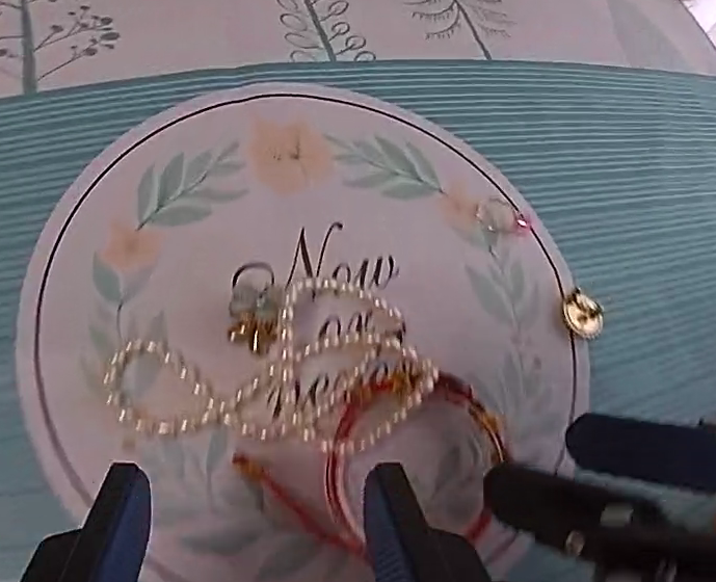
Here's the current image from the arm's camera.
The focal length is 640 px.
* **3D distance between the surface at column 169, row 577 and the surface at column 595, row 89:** 0.294m
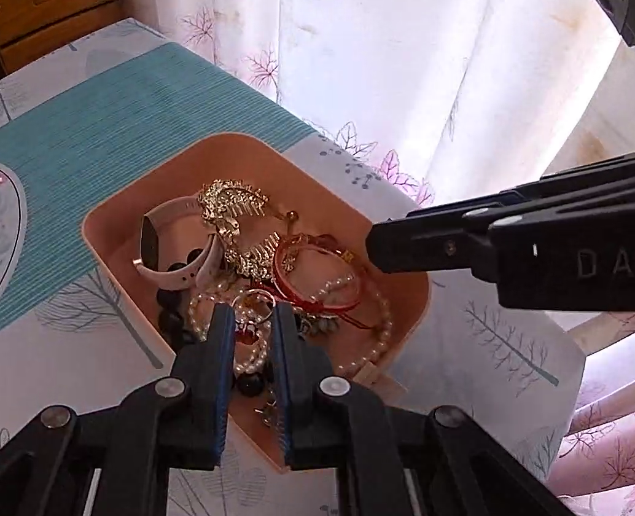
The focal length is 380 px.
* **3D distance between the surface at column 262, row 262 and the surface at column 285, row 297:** 0.029m
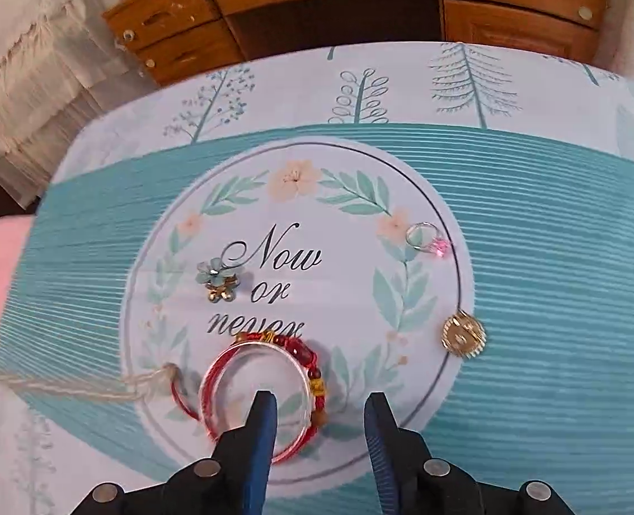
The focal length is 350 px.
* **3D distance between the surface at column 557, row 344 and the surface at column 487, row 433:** 0.051m
